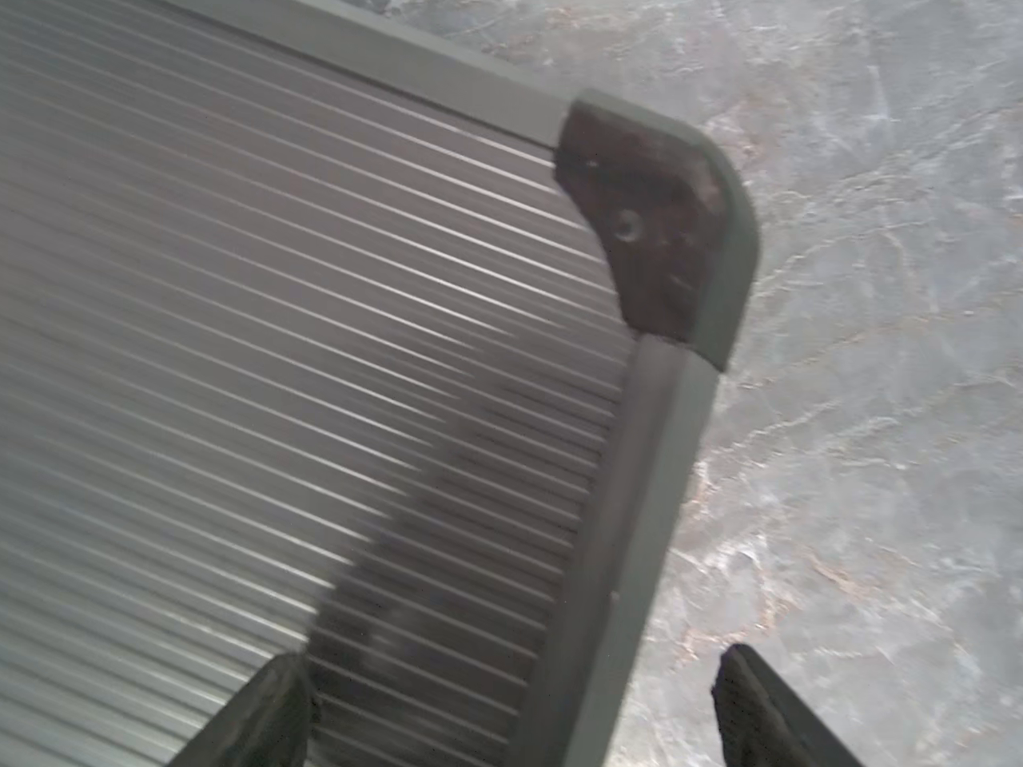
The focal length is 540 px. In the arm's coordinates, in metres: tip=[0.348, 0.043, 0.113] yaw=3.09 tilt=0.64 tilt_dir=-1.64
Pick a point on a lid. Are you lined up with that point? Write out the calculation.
Lid: pixel (128, 341)
Spot straight below the gripper: (509, 686)
Offset right in the picture ≈ -0.078 m
Offset up in the picture ≈ 0.061 m
Picture right, in the arm's axes = (cos(yaw), sin(yaw)) = (cos(3.09), sin(3.09)) = (-0.999, 0.052)
Picture up, in the arm's axes = (-sin(yaw), cos(yaw)) = (-0.052, -0.999)
Move = offset right · picture right + offset up · picture up = -0.078 · (-0.999, 0.052) + 0.061 · (-0.052, -0.999) = (0.075, -0.065) m
New position = tip + move = (0.348, 0.043) + (0.075, -0.065) = (0.423, -0.022) m
Length of the move = √(0.075² + (-0.065)²) = 0.099 m
Lined up (within 0.02 m)? 0.099 ≥ 0.02, so no
